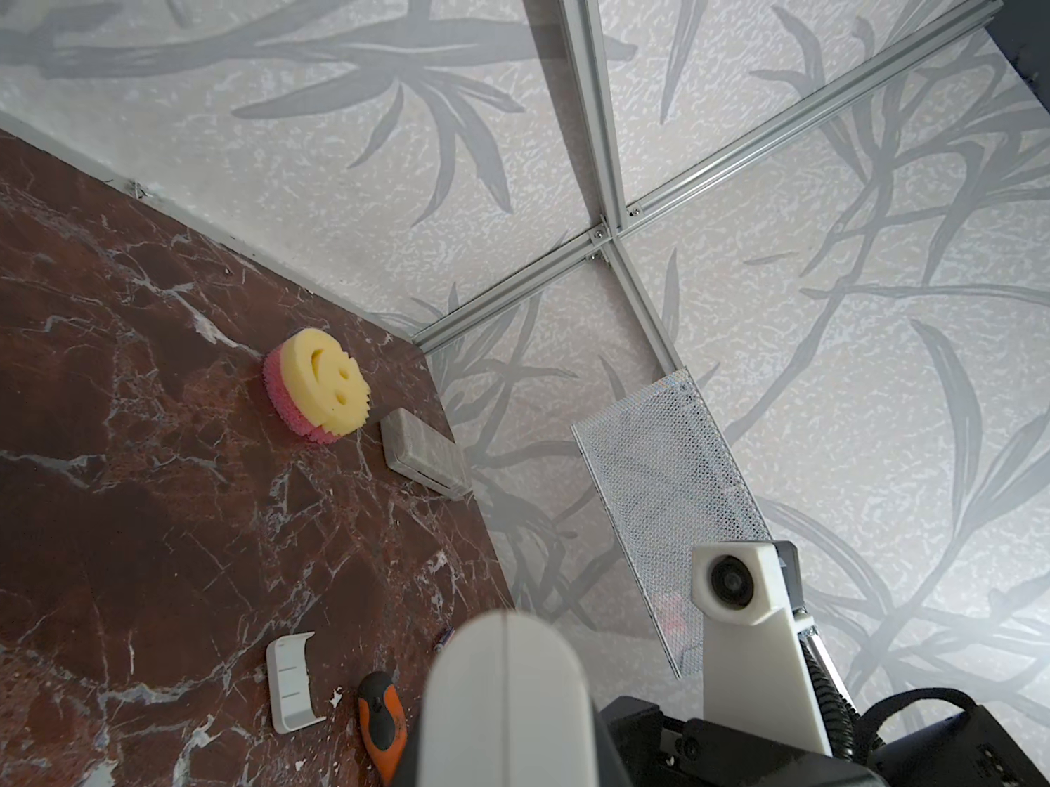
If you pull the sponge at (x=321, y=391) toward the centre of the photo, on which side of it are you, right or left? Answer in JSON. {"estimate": "right"}
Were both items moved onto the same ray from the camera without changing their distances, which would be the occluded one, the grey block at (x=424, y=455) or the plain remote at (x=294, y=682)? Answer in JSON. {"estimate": "the grey block"}
